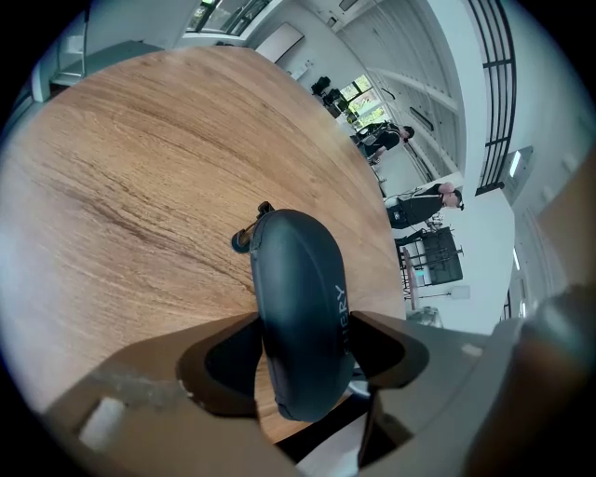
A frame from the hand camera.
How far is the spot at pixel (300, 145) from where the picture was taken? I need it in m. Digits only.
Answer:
0.228
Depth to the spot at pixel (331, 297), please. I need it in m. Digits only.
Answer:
0.098
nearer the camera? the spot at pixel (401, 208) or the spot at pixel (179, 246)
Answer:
spot at pixel (179, 246)
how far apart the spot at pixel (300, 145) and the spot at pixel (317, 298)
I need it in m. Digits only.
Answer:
0.254
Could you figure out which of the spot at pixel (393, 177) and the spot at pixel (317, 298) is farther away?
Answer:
spot at pixel (393, 177)
